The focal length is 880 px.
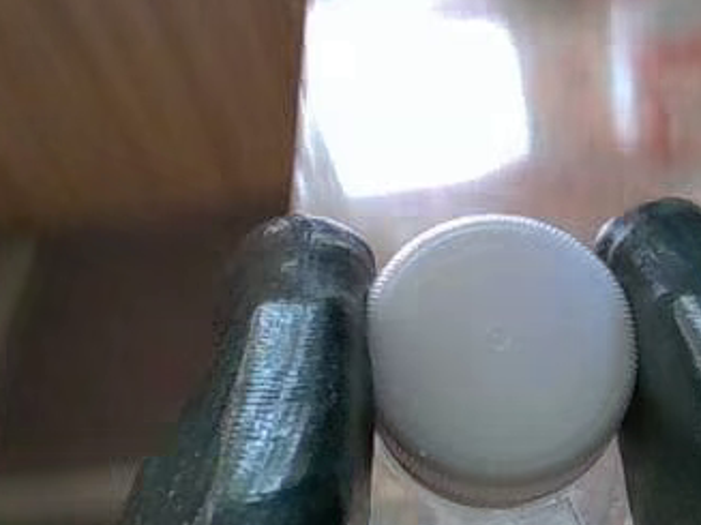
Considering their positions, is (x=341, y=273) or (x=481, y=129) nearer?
(x=341, y=273)

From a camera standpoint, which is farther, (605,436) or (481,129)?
(481,129)

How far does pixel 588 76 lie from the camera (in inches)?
16.16

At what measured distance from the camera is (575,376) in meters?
0.081

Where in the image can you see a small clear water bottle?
[502, 442]

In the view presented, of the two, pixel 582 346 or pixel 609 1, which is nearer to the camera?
pixel 582 346

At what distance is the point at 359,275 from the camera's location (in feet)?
0.289

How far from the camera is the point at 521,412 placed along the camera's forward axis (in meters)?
0.081

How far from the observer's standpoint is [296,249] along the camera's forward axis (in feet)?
0.286

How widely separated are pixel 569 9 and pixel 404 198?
6.42 inches

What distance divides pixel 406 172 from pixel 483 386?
1.009 ft

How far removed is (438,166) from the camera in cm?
38.5

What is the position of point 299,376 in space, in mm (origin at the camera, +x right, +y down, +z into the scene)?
(-4, 9, 69)

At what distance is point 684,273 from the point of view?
0.079 metres

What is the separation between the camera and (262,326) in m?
0.075

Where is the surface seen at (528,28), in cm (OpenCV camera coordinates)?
(9.4, -12.3, 44.7)
